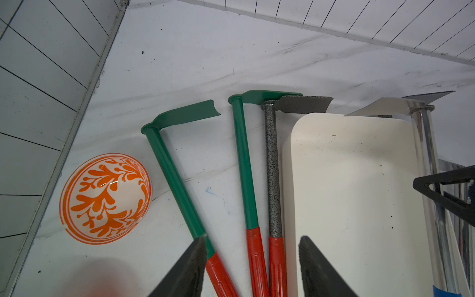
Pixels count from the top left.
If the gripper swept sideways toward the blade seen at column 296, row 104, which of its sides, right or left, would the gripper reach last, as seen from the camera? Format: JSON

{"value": "right"}

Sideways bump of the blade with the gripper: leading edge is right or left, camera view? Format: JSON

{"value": "right"}

